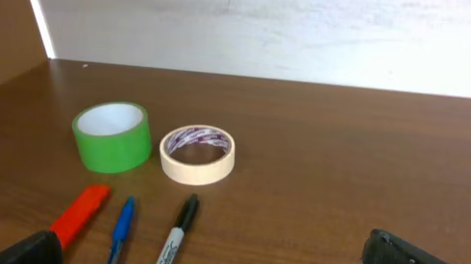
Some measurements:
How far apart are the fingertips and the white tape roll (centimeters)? 25cm
